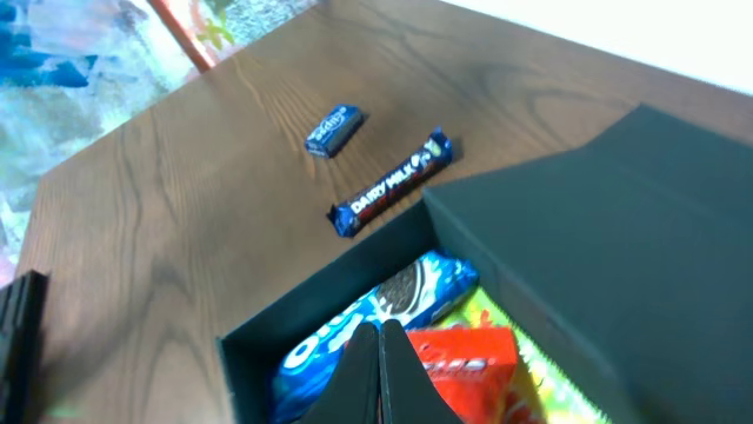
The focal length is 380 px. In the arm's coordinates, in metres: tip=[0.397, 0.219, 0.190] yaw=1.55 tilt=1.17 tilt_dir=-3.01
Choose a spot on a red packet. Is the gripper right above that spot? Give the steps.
Red packet: pixel (466, 355)
Where the gripper would land: below the picture
Offset right in the picture ≈ 0.005 m
Offset up in the picture ≈ 0.049 m
Picture right, in the arm's axes = (cos(yaw), sin(yaw)) = (cos(1.55), sin(1.55)) = (0.021, 1.000)
Picture up, in the arm's axes = (-sin(yaw), cos(yaw)) = (-1.000, 0.021)
Move = offset right × picture right + offset up × picture up = 0.005 × (0.021, 1.000) + 0.049 × (-1.000, 0.021) = (-0.049, 0.006) m
New position = tip + move = (0.397, 0.219) + (-0.049, 0.006) = (0.348, 0.225) m
Length of the move = √((-0.049)² + 0.006²) = 0.049 m
Lined up (within 0.02 m)? 0.049 ≥ 0.02, so no
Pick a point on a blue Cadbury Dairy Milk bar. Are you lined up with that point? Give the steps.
Blue Cadbury Dairy Milk bar: pixel (325, 141)
Where the gripper would land: below the picture
Offset right in the picture ≈ -0.126 m
Offset up in the picture ≈ 0.330 m
Picture right, in the arm's axes = (cos(yaw), sin(yaw)) = (cos(1.55), sin(1.55)) = (0.021, 1.000)
Picture up, in the arm's axes = (-sin(yaw), cos(yaw)) = (-1.000, 0.021)
Move = offset right × picture right + offset up × picture up = -0.126 × (0.021, 1.000) + 0.330 × (-1.000, 0.021) = (-0.333, -0.119) m
New position = tip + move = (0.397, 0.219) + (-0.333, -0.119) = (0.064, 0.100) m
Length of the move = √((-0.333)² + (-0.119)²) = 0.354 m
Lined up (within 0.02 m)? 0.354 ≥ 0.02, so no
